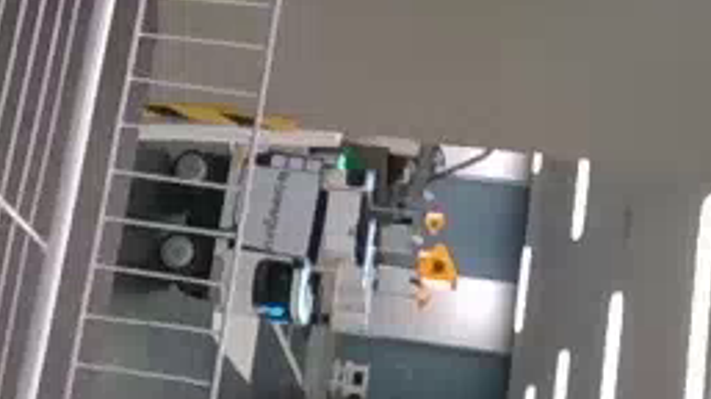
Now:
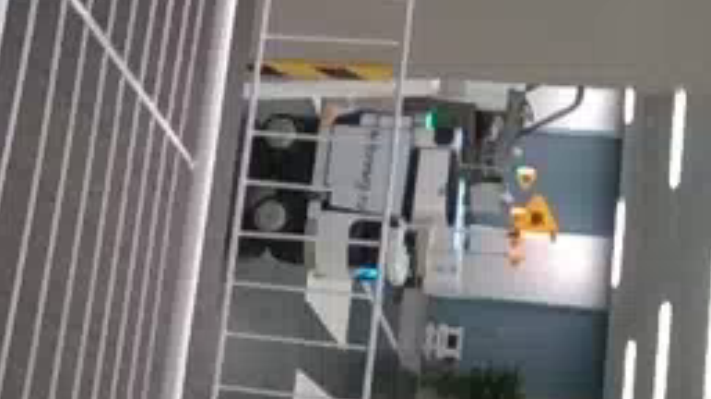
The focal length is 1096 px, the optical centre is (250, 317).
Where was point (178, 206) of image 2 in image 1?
[25, 286]
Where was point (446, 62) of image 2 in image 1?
[348, 116]
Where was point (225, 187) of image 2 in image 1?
[76, 266]
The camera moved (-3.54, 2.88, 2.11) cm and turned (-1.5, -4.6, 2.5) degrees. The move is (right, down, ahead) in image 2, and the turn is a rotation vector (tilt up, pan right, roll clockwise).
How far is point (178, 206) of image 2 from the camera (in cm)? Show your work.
Same point in image 1: (25, 286)
Lens distortion: small
Without the rotation = (25, 286) rotated by (1.5, 4.6, -2.5) degrees = (113, 266)
Disparity in x = 113 − 178 = -65 px
Pixels from centre = 113 − 250 = -137 px
Depth = (focal length × move right − pixels from centre × move ahead) ÷ disparity = (1096 × (-3.54) − (-137) × 2.11) ÷ (-65) = (-3879.84 − (-289.07)) ÷ (-65) = -3590.77 ÷ (-65) = 55.2 cm
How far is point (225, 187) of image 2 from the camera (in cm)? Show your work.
Same point in image 1: (76, 266)
Lens distortion: small
Without the rotation = (76, 266) rotated by (1.5, 4.6, -2.5) degrees = (162, 243)
Disparity in x = 162 − 225 = -63 px
Pixels from centre = 162 − 250 = -88 px
Depth = (focal length × move right − pixels from centre × move ahead) ÷ disparity = (1096 × (-3.54) − (-88) × 2.11) ÷ (-63) = (-3879.84 − (-185.68)) ÷ (-63) = -3694.16 ÷ (-63) = 58.6 cm
